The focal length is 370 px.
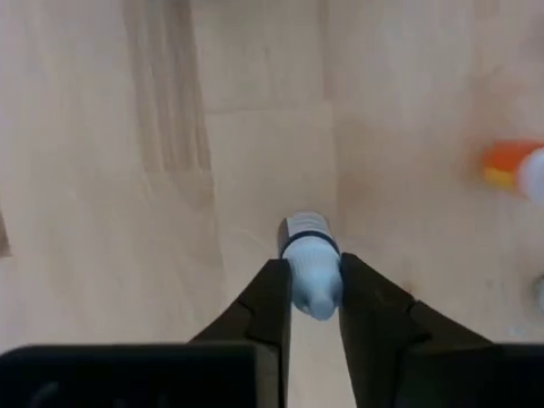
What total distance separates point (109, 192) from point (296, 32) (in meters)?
0.09

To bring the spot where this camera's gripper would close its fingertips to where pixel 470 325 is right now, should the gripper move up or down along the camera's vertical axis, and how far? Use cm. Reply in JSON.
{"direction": "down", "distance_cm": 2.9}

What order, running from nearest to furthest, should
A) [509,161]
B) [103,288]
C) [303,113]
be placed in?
[509,161] → [303,113] → [103,288]

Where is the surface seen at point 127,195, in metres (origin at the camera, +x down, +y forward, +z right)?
(-0.003, 0.146, -0.057)

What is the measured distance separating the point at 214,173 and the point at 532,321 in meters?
0.14

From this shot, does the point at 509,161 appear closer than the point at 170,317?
Yes

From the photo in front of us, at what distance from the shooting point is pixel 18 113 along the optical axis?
14.3 cm

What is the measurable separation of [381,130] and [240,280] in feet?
0.26

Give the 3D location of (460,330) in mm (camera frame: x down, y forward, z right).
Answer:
(22, 62, 32)

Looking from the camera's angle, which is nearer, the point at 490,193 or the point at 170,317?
the point at 490,193

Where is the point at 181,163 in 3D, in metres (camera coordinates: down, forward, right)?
(-0.015, 0.141, -0.034)

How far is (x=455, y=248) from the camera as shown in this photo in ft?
0.45

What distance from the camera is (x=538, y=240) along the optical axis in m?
0.13

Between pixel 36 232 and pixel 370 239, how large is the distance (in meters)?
0.14

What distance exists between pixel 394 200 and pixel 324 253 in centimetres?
5.1

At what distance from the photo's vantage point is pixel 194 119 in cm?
13.6

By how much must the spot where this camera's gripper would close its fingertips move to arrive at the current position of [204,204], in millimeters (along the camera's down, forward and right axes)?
(-19, 34, -38)

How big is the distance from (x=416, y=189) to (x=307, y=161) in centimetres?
4.1

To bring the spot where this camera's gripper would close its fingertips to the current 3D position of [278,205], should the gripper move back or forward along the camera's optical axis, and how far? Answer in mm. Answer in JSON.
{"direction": "forward", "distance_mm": 31}

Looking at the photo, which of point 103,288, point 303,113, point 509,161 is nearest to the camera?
point 509,161

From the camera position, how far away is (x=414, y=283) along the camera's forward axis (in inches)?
5.57

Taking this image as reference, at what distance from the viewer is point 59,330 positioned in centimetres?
16.3

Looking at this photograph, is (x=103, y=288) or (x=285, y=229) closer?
(x=285, y=229)

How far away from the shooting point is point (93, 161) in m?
0.14

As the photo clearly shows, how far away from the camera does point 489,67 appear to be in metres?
0.12

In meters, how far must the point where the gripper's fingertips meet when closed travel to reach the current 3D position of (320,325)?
0.05

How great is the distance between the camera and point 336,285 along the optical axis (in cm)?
9.1
